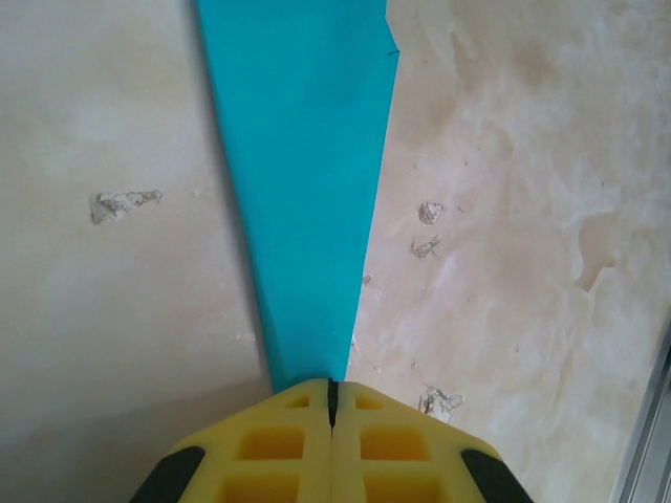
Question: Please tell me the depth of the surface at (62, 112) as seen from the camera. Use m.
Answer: 0.073

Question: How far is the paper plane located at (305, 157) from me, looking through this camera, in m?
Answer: 0.095

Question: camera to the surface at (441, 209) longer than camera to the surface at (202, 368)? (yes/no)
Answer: Yes

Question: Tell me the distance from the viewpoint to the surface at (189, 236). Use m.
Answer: 0.084

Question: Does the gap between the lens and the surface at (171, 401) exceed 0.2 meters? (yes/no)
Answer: No

